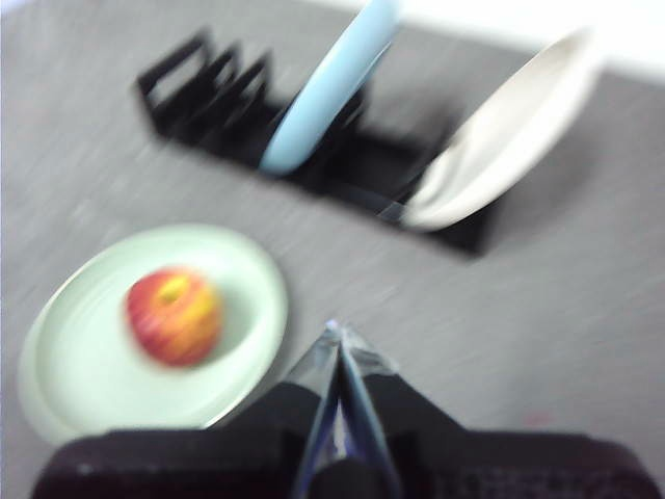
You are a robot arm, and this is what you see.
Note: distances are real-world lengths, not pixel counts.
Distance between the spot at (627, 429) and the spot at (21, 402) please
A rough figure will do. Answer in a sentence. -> The direct distance between the spot at (627, 429) and the spot at (21, 402) works out to 18 inches.
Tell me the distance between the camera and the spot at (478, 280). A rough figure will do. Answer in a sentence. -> The range from the camera to the spot at (478, 280) is 17 inches.
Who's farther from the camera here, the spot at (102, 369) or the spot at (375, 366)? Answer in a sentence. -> When the spot at (102, 369) and the spot at (375, 366) are compared by camera distance, the farther is the spot at (102, 369).
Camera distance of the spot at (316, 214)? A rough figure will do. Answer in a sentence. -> The spot at (316, 214) has a depth from the camera of 19 inches.
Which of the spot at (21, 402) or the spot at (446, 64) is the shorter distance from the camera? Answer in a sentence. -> In this photo, of the spot at (21, 402) and the spot at (446, 64), the one closer to the camera is the spot at (21, 402).
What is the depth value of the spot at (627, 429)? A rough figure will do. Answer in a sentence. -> The camera's distance to the spot at (627, 429) comes out to 14 inches.
